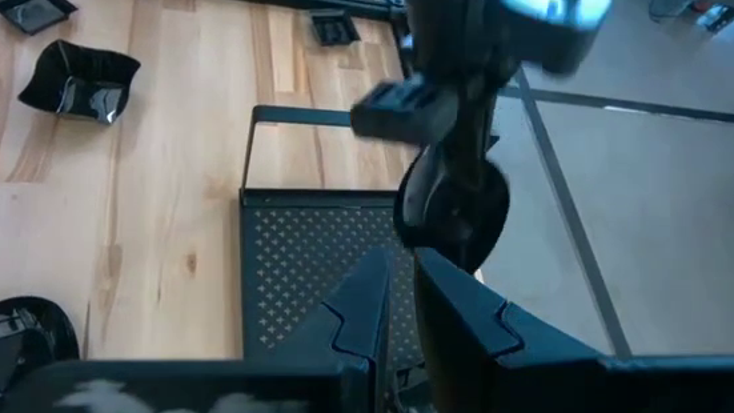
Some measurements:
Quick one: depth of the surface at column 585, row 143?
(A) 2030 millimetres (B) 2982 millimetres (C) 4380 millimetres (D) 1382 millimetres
A

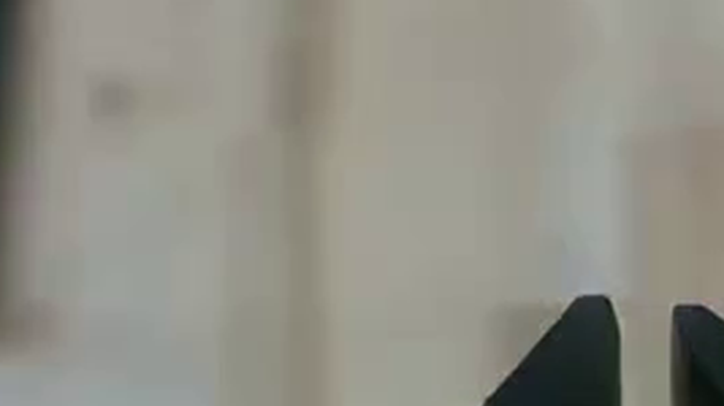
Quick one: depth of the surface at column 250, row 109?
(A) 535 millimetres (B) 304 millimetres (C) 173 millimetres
B

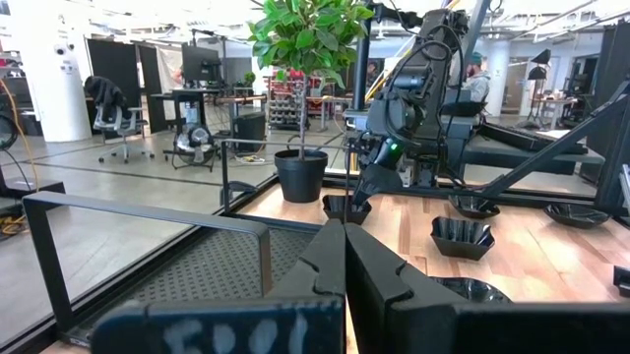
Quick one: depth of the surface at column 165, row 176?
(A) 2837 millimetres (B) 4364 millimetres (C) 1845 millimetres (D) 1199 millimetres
A

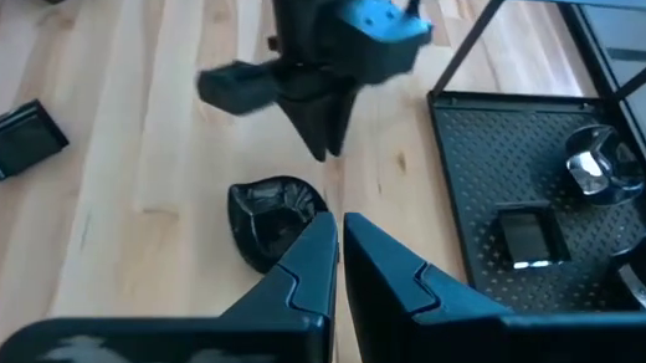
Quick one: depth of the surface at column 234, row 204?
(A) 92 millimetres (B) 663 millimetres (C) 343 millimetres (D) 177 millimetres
C

